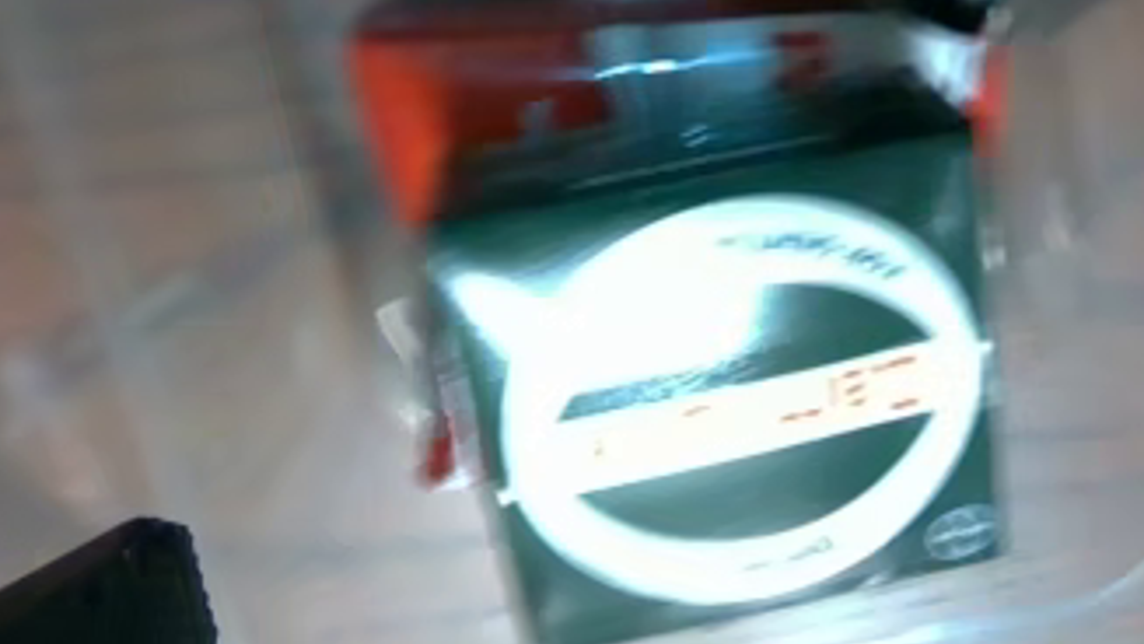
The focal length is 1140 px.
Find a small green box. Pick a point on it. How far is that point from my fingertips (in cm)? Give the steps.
Where the fingertips would meet: pixel (700, 577), depth ≈ 9.5 cm
Small green box: pixel (711, 323), depth ≈ 14.1 cm
Ahead = object depth - fingertip depth = 14.1 - 9.5 = 4.6 cm
Right of the fingertips ≈ 0.1 cm
Down from the fingertips ≈ -1.5 cm
Distance = √(ahead² + right² + down²) = √(4.6² + 0.1² + (-1.5)²) = 4.8 cm
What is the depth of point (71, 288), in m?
0.192
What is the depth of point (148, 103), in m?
0.186
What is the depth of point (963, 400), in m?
0.146
